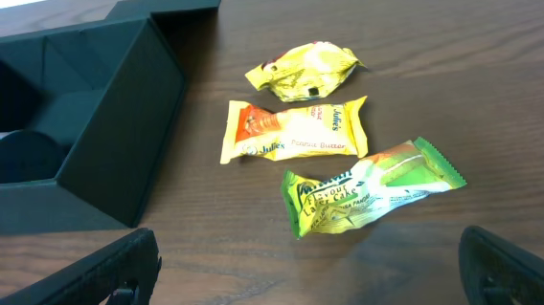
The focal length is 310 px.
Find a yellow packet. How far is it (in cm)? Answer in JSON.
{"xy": [313, 130], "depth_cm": 25.2}
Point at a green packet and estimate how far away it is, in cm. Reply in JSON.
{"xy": [396, 176], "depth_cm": 20.9}
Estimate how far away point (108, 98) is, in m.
0.230
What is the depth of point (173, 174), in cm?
27.2
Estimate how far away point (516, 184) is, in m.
0.215
